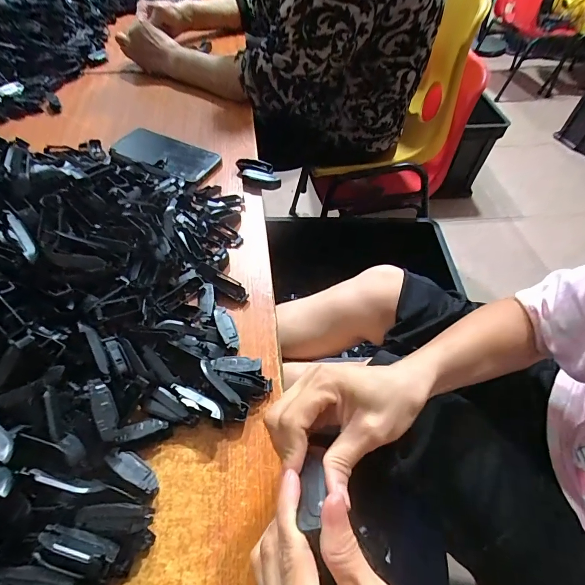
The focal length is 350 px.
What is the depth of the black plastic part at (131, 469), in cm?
27.0
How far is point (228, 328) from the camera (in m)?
0.35
